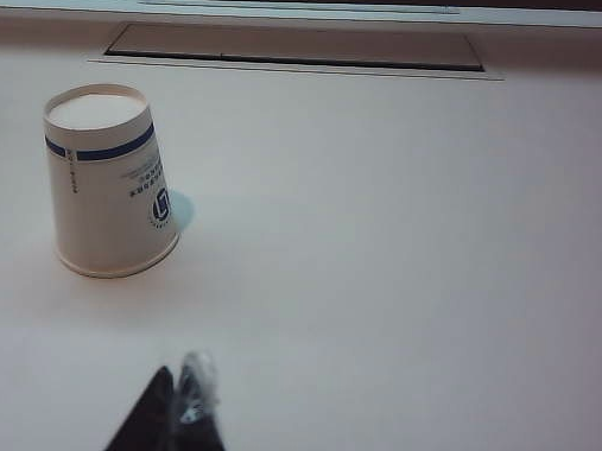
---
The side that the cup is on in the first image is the left.
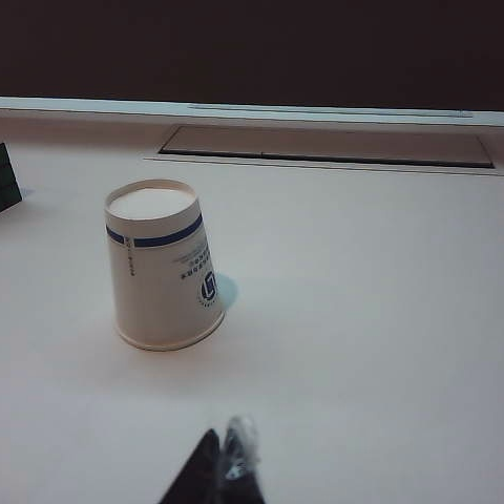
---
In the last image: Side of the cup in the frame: left.
